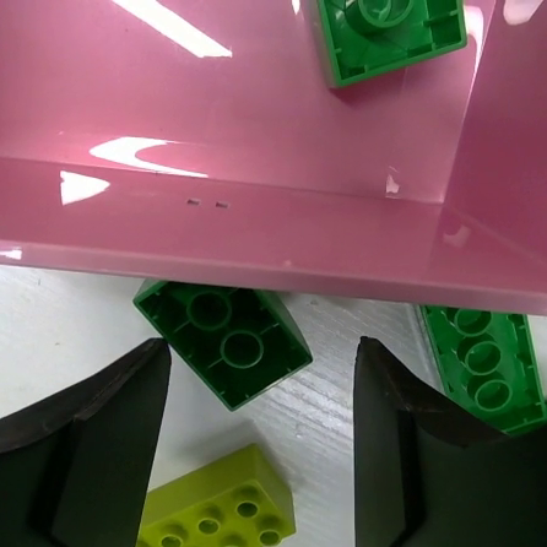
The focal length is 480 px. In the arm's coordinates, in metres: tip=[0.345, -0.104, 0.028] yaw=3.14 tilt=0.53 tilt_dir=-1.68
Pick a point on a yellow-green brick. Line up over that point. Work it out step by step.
Yellow-green brick: pixel (228, 509)
Where the gripper would land: (242, 352)
Offset right in the image: about -0.006 m
Offset up in the image: about -0.063 m
Image right, in the arm's axes = (cos(yaw), sin(yaw)) = (cos(3.14), sin(3.14)) = (-1.000, 0.002)
Image up, in the arm's axes = (-sin(yaw), cos(yaw)) = (-0.002, -1.000)
Move = offset right * image right + offset up * image up = -0.006 * (-1.000, 0.002) + (-0.063) * (-0.002, -1.000) = (0.006, 0.063) m
Goal = tip + move = (0.345, -0.104) + (0.006, 0.063) = (0.351, -0.041) m
Distance to move = sqrt(0.006^2 + 0.063^2) = 0.063 m
Lined up before the move (within 0.02 m)? 0.063 >= 0.02, so no
